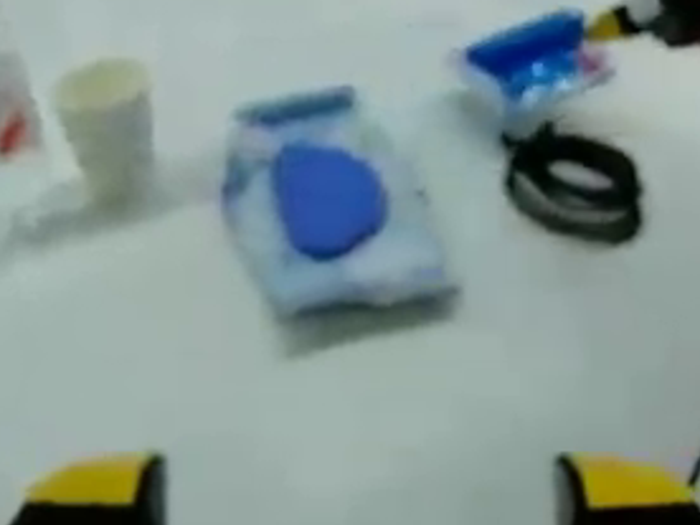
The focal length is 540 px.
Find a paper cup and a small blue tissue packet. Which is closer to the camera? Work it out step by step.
Paper cup: at (105, 110), depth: about 29.1 cm
Small blue tissue packet: at (325, 209), depth: about 34.0 cm
Depths: 29.1 < 34.0
Answer: paper cup
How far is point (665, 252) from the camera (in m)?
0.349
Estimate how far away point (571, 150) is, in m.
0.409
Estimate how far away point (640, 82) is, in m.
0.571
